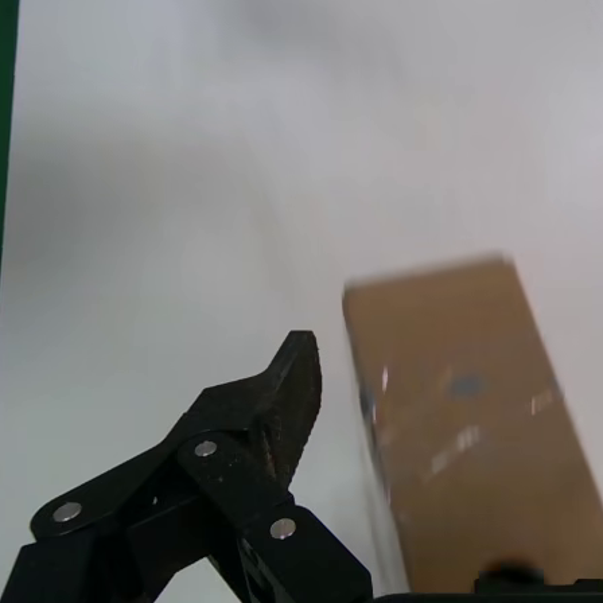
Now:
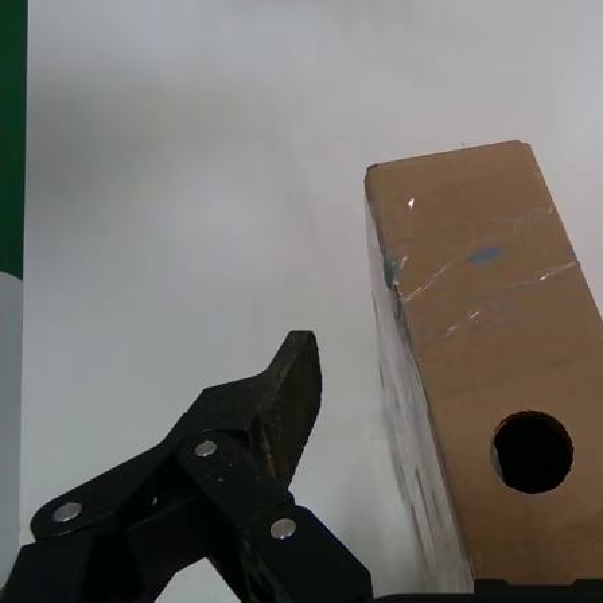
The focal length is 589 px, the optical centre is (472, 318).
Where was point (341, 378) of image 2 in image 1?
[322, 444]
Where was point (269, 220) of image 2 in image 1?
[252, 279]
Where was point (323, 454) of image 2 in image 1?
hidden
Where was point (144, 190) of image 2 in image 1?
[126, 249]
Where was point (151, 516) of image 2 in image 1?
on the gripper
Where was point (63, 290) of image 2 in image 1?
[39, 352]
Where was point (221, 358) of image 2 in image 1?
hidden
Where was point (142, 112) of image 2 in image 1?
[126, 170]
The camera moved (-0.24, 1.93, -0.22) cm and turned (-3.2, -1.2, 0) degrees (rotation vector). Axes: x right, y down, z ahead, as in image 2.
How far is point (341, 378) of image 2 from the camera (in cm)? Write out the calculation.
Same point in image 1: (322, 444)
Lens distortion: small
Corrected for the turn = (322, 444) rotated by (3.2, 1.2, 0) degrees = (337, 409)
Parallax in y = 409 − 378 = 31 px
Pixels from centre = 409 − 318 = 91 px
Depth = (focal length × move down − pixels from centre × move ahead) / parallax = (589 × 1.93 − 91 × (-0.22)) / 31 = (1136.77 − (-20.02)) / 31 = 1156.79 / 31 = 37.3 cm
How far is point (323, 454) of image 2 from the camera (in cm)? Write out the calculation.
Same point in image 1: hidden, so can't triangulate
Estimated depth ≈ 35.0 cm
